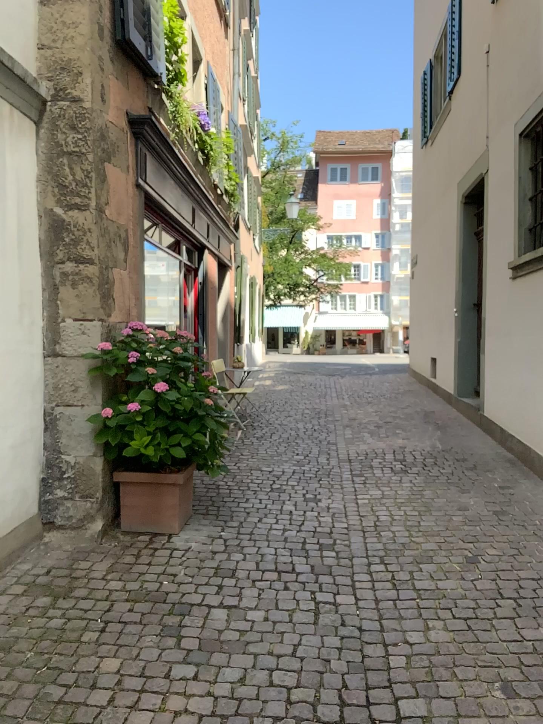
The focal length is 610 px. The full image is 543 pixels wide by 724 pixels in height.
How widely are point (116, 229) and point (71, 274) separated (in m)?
0.50

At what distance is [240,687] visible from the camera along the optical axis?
2.33 meters

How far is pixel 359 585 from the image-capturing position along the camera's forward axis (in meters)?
3.17

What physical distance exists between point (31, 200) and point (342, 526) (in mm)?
2772

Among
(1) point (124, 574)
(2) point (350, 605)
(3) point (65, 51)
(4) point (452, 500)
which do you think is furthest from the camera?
(4) point (452, 500)

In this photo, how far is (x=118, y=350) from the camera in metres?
3.71

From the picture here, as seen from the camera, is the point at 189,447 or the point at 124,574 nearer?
the point at 124,574

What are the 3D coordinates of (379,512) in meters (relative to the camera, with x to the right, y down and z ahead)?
(0.74, 1.06, 4.25)

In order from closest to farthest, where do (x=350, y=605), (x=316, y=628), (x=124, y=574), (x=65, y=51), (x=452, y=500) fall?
(x=316, y=628)
(x=350, y=605)
(x=124, y=574)
(x=65, y=51)
(x=452, y=500)

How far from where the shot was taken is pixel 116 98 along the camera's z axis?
155 inches

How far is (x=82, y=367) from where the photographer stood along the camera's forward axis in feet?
12.0

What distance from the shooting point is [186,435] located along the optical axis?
151 inches

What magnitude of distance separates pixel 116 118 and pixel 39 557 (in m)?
2.72

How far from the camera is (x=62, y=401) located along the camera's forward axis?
3652 millimetres

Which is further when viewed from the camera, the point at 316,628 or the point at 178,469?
the point at 178,469

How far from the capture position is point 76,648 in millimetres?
2570

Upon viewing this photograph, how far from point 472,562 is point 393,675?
46.9 inches

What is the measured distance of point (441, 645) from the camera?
2609 mm

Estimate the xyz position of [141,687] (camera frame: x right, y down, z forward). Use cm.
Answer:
(-50, 125, 232)

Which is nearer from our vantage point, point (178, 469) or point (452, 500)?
point (178, 469)

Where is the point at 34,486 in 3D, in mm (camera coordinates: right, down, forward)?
(-1414, 750, 3600)

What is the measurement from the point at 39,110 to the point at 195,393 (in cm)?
192

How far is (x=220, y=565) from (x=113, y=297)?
1.77m
